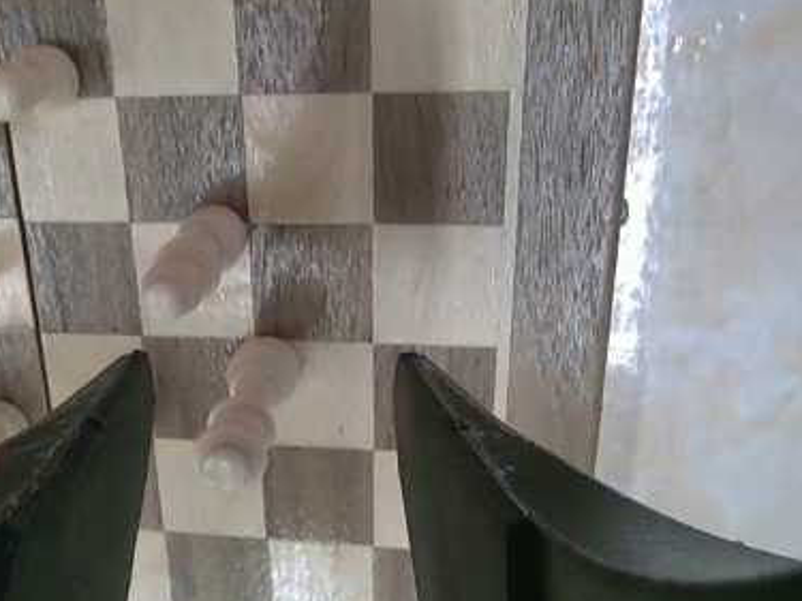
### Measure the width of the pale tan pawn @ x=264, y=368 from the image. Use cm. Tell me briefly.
Looks like 1.3 cm.

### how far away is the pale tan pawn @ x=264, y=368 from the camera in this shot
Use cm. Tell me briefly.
It's 20.0 cm away.

